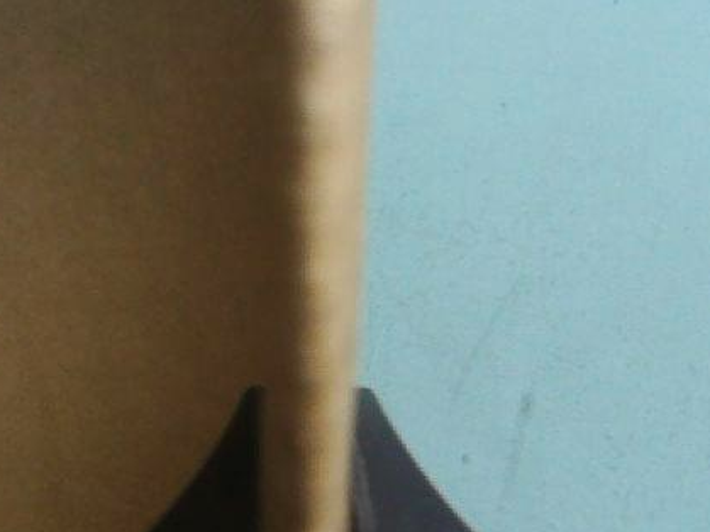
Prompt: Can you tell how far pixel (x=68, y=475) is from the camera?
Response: 19.6 centimetres

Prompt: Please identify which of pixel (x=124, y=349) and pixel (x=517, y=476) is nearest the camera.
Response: Pixel (x=124, y=349)

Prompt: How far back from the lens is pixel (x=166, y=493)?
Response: 19.8 centimetres

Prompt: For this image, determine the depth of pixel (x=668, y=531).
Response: 38.3 centimetres

